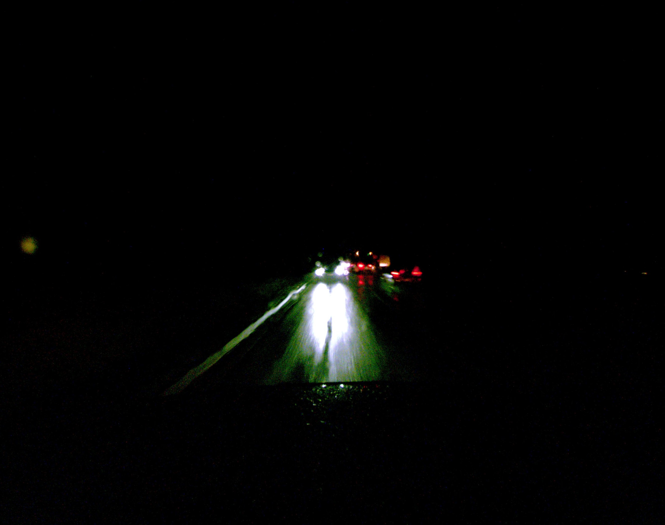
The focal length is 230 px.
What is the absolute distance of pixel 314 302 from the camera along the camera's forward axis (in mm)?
9652

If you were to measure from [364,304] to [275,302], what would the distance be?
343cm

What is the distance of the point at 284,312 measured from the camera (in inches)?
308

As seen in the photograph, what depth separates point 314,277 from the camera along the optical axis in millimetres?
22353

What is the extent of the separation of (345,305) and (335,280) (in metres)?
11.0

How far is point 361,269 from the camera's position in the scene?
2759 cm

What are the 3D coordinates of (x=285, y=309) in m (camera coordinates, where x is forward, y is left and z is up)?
(8.46, 1.74, -1.62)

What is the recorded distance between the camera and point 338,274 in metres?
19.5

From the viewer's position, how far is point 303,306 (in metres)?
8.80

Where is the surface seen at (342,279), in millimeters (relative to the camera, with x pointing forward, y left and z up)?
(22030, -807, -1321)

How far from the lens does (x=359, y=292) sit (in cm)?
1263

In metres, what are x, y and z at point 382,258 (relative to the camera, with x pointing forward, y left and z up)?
(35.85, -7.53, 1.11)

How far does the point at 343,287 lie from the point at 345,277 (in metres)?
9.40

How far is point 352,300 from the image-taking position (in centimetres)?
991

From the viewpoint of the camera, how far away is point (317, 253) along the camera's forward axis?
64583mm
